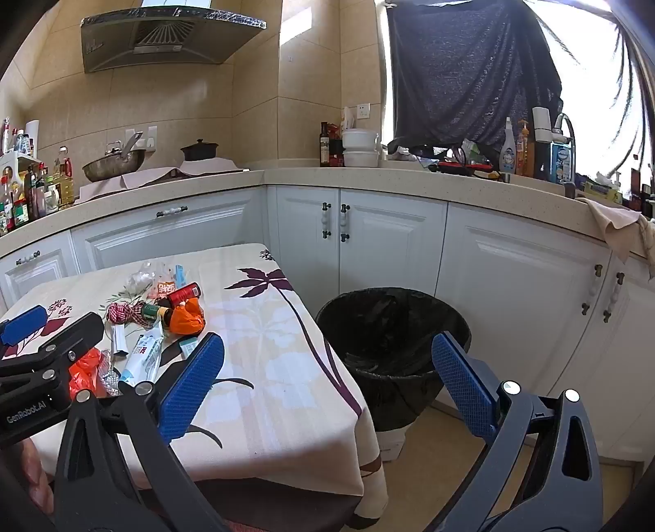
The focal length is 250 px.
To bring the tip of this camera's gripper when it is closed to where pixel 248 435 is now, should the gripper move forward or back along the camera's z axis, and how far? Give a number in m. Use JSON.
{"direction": "forward", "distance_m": 0.027}

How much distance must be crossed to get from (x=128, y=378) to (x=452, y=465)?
2.885 ft

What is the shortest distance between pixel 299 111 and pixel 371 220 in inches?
30.51

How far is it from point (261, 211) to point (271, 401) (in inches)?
36.85

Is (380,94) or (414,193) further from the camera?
(380,94)

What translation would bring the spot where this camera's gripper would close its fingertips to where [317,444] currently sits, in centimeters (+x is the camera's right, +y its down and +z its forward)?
(-1.0, 10.2, 2.8)

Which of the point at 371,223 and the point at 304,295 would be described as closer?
the point at 371,223

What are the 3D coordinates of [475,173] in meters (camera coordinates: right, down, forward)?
(0.499, -0.308, 0.714)

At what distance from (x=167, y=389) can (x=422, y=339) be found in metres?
0.507

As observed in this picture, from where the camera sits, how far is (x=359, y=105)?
1188 millimetres

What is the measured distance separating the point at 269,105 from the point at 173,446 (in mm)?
1290

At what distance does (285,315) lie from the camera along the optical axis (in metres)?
0.317

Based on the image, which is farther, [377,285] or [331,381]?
[377,285]

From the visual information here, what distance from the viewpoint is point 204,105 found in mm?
1136

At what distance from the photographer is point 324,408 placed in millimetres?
188

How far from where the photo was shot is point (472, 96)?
0.847 meters

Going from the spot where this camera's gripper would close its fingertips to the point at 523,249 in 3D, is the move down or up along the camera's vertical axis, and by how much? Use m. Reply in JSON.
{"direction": "up", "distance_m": 0.069}

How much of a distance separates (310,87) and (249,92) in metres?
0.336

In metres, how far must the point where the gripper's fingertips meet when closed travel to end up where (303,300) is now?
0.945

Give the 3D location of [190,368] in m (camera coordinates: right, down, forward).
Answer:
(-0.052, 0.039, 0.079)

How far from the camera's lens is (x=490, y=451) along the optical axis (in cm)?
4.1

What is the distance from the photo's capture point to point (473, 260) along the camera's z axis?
537 millimetres

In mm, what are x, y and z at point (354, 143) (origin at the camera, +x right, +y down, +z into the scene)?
(123, -574, 1110)

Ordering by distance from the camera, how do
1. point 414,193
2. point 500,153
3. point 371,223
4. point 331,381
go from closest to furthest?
point 331,381
point 414,193
point 371,223
point 500,153

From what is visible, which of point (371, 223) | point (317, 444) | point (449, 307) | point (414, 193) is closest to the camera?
point (317, 444)

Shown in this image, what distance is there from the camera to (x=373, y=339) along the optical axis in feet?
1.775

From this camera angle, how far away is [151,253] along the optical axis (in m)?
0.726
